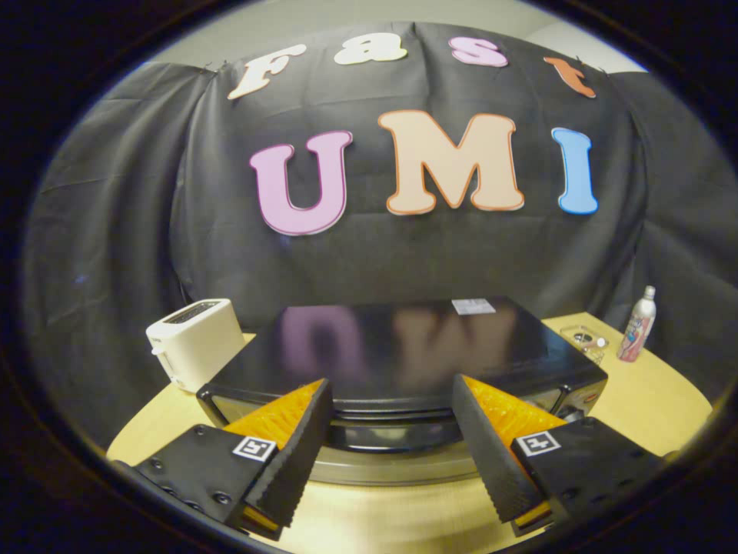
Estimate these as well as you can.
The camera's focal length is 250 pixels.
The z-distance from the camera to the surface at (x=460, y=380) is 12.9 centimeters.
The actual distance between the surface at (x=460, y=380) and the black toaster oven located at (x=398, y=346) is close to 8.1 centimeters.
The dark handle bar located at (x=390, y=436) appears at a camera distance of 12.0 centimeters.
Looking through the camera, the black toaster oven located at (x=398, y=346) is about 20.5 centimeters away.
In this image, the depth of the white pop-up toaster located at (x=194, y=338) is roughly 35.5 centimeters.
